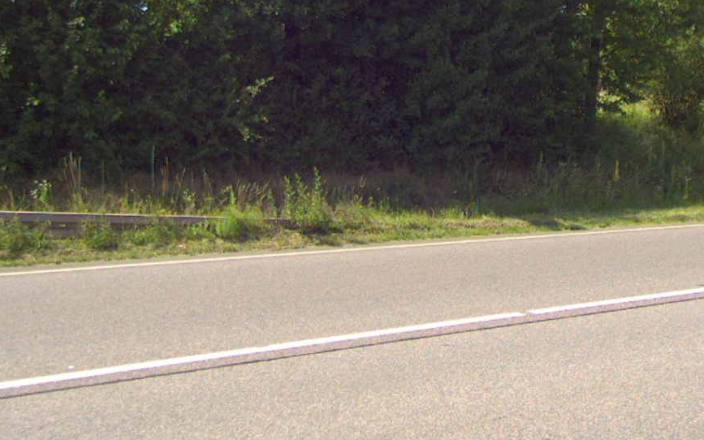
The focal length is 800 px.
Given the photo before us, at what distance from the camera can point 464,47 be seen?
1607 centimetres

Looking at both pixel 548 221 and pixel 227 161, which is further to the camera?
pixel 227 161

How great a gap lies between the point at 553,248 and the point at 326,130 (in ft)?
20.0

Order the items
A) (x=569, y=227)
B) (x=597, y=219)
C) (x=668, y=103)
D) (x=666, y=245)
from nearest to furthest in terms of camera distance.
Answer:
1. (x=666, y=245)
2. (x=569, y=227)
3. (x=597, y=219)
4. (x=668, y=103)

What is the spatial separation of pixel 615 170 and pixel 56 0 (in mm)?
12990

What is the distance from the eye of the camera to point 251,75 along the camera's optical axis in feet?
48.6

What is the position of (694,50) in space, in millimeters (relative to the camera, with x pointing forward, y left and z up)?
(23171, -9976, 4752)

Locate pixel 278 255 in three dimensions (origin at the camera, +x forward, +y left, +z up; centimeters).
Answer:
(947, 86, -39)

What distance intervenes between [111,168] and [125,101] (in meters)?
1.08

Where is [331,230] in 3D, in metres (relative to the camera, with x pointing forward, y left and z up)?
(11.11, 0.28, -0.14)

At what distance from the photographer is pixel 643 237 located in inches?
462

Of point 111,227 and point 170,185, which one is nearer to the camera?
point 111,227

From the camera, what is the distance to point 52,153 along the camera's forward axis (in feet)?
42.8

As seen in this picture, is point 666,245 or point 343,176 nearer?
point 666,245

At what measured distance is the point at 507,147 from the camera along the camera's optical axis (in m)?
18.4

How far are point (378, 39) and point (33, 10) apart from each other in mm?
6502

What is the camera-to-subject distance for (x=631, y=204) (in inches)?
620

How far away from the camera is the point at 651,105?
24.4 meters

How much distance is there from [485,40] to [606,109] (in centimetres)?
719

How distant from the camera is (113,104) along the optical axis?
41.5 feet

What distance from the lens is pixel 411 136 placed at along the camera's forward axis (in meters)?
16.2

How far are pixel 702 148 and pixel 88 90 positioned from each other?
16.3 m

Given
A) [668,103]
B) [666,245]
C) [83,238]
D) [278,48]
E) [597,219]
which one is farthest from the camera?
[668,103]
